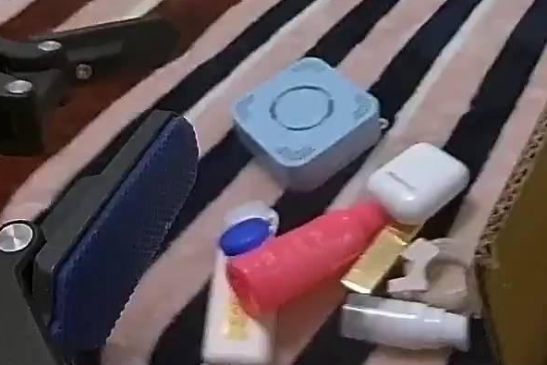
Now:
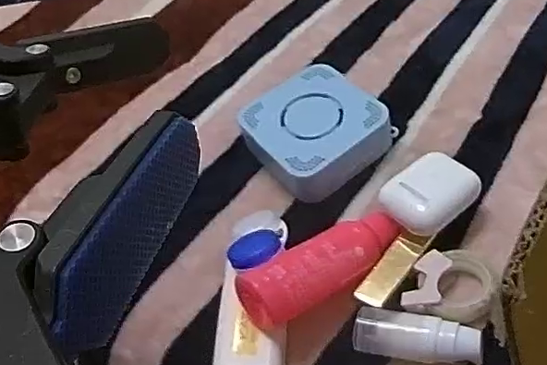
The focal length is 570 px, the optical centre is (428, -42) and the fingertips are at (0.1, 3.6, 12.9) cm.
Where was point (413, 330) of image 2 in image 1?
[400, 316]
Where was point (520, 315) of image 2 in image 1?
[495, 293]
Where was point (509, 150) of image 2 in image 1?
[496, 141]
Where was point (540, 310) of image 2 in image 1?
[513, 288]
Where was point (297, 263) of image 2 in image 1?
[286, 250]
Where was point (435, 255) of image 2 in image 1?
[422, 243]
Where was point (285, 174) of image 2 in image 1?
[276, 164]
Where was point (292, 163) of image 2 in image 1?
[282, 153]
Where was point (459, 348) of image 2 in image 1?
[445, 334]
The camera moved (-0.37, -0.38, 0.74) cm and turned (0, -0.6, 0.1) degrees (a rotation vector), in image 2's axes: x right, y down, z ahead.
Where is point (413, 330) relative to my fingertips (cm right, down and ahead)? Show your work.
In image 1: (400, 316)
Lens distortion: too large to triangulate
Depth by eye ≈ 22.9 cm
Right of the camera ≈ -0.7 cm
Down from the camera ≈ 17.7 cm
From the fingertips = (right, down, depth) − fingertips = (-0.7, 17.7, 22.9) − (0.1, 3.6, 12.9) = (-0.8, 14.1, 10.0) cm
Would closing now pinch that exact spot? no
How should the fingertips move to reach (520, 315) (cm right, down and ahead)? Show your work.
In image 1: (495, 293)
Lens distortion: too large to triangulate
Depth by eye ≈ 11.7 cm
Right of the camera ≈ 2.2 cm
Down from the camera ≈ 8.6 cm
From the fingertips = (right, down, depth) − fingertips = (2.2, 8.6, 11.7) − (0.1, 3.6, 12.9) = (2.1, 5.0, -1.2) cm
Would closing now pinch that exact spot? no
